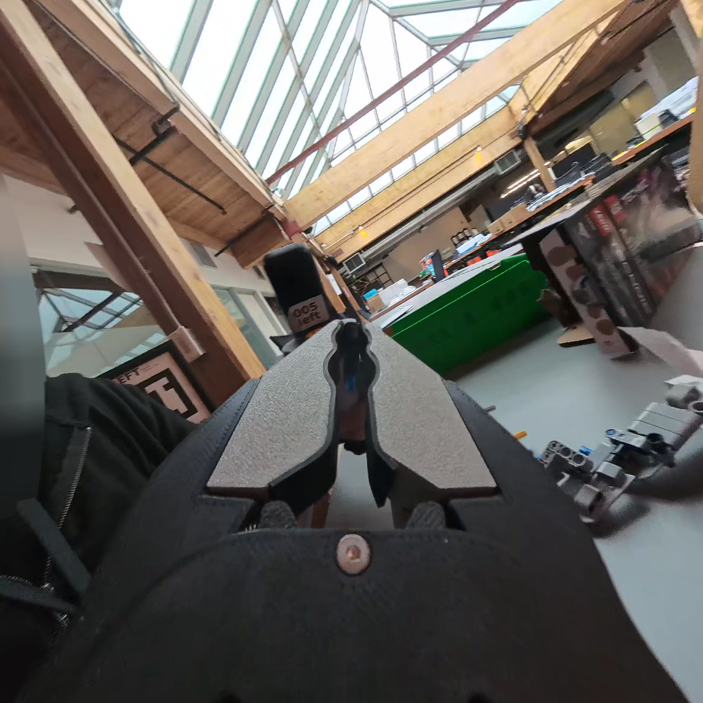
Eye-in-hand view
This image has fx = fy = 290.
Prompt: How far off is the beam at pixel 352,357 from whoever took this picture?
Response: 0.14 meters

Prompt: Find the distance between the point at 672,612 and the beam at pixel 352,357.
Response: 0.16 meters

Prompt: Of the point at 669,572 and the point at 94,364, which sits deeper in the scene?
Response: The point at 94,364

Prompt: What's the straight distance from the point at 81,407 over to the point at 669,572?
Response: 0.50 meters

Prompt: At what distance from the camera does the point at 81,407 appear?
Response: 0.34 meters

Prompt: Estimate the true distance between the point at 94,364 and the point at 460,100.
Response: 6.03 meters

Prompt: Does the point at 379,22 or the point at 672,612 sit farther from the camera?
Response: The point at 379,22

